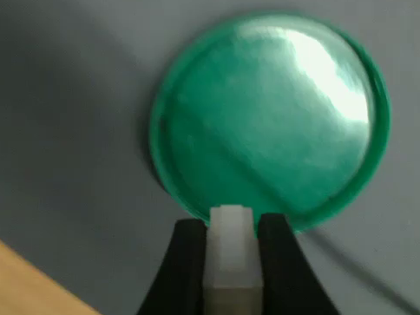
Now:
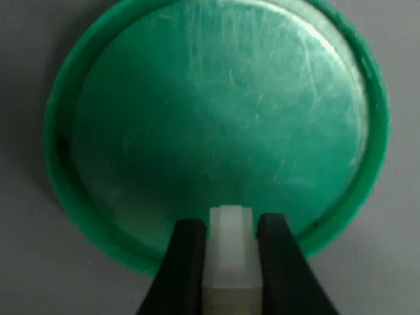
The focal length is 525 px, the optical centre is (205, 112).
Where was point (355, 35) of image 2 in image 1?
[371, 62]
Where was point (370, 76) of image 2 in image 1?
[379, 92]
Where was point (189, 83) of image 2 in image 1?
[254, 86]
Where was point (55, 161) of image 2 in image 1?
[155, 134]
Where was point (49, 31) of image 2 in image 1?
[164, 43]
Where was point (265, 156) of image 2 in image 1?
[300, 144]
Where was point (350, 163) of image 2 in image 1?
[359, 155]
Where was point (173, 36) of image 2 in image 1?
[248, 53]
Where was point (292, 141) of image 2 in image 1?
[320, 134]
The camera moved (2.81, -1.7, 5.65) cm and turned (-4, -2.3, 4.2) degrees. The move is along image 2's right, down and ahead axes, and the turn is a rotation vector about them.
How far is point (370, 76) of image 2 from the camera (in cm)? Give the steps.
Same point in image 1: (379, 92)
Lens distortion: small
With the camera's turn undone = (379, 92) rotated by (4, 2.3, -4.2) degrees = (400, 41)
Shift in y = 41 - 76 = -35 px
Pixels from centre = 41 - 112 = -71 px
Depth = (focal length * move down - pixels from centre * move ahead) / shift = (525 * (-1.7) - (-71) * 5.65) / (-35) = (-892.5 - (-401.15)) / (-35) = -491.35 / (-35) = 14.0 cm
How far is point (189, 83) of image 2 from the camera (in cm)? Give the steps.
Same point in image 1: (254, 86)
Lens distortion: small
With the camera's turn undone = (254, 86) rotated by (4, 2.3, -4.2) degrees = (272, 45)
Shift in x = 272 - 189 = 83 px
Pixels from centre = 272 - 205 = 67 px
Depth = (focal length * move right - pixels from centre * move ahead) / shift = (525 * 2.81 - 67 * 5.65) / 83 = (1475.25 - 378.55) / 83 = 1096.7 / 83 = 13.2 cm
